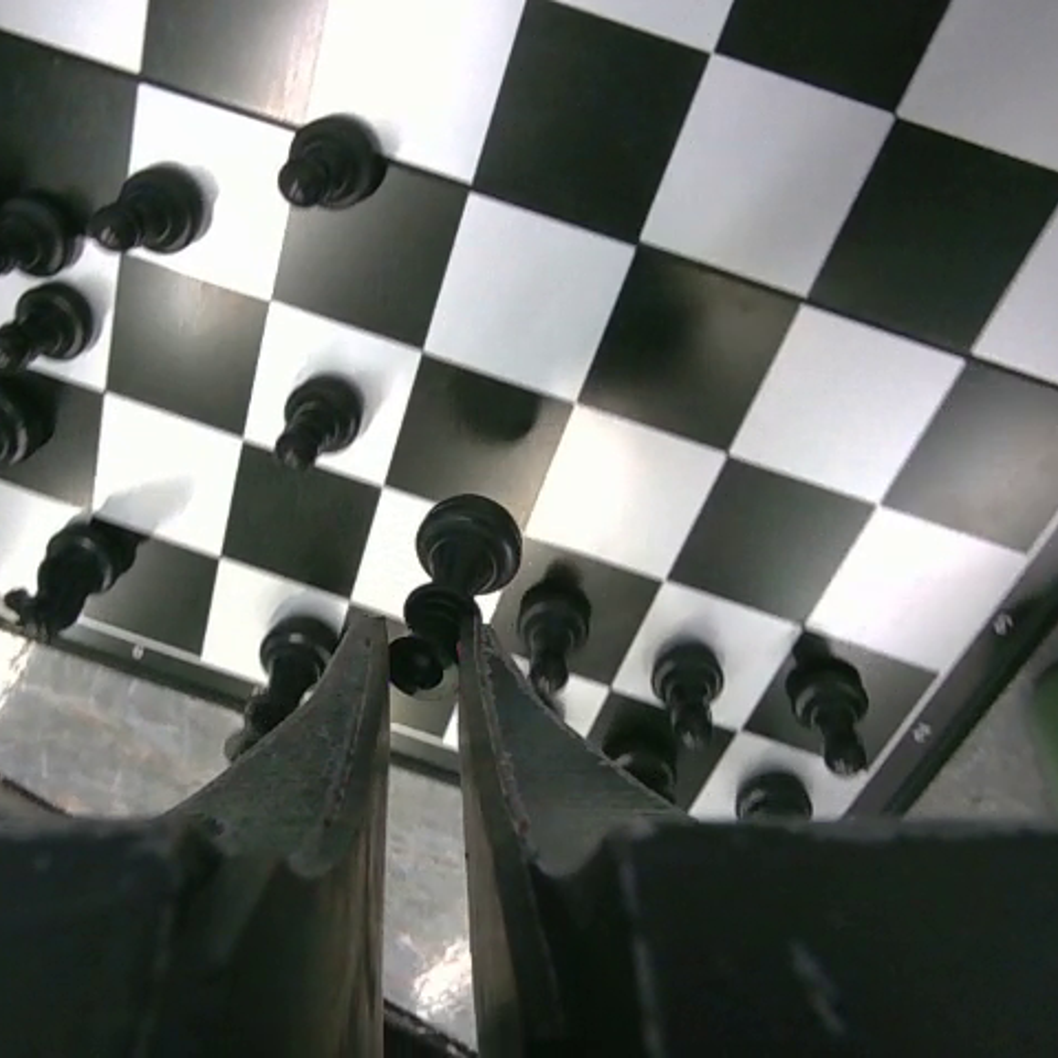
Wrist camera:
(1) Scanning sideways across the image, starting from which edge, left or right, would the black pawn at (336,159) turn up sooner?
(a) left (b) right
Solution: a
(2) Would cropping away the right half of the photo leave the black pawn in it?
(a) yes (b) no
Solution: a
(3) If the gripper is at the image centre, which way, left or right, must it move in the image to reach the chessboard at (803,287)?
(a) left (b) right
Solution: b
(4) If the arm reached for the image centre instead of the chessboard at (803,287), which way would it be off from the chessboard at (803,287), right or left?
(a) left (b) right
Solution: a
